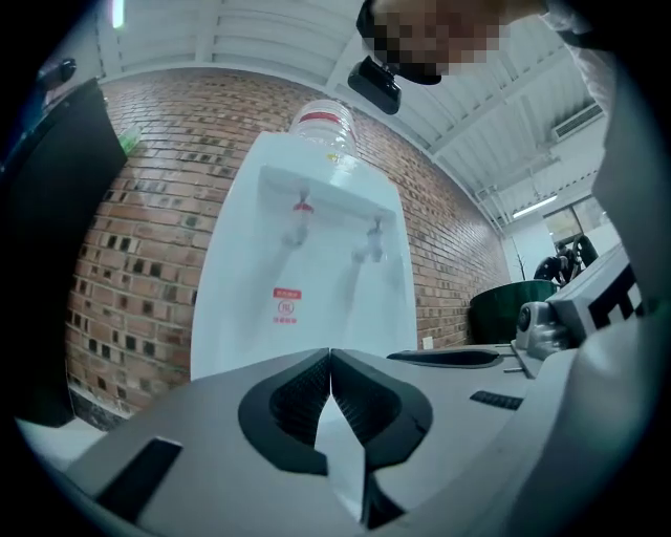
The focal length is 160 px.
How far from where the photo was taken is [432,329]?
73.9 centimetres

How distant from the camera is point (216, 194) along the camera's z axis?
41.0 cm

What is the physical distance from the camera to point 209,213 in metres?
0.39

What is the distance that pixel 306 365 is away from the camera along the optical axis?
7.8 centimetres

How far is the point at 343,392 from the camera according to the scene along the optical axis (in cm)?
8.1

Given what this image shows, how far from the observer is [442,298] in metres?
0.86

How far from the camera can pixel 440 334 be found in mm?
763

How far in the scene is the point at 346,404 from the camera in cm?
7.7

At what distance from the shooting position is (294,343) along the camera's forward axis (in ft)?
0.59
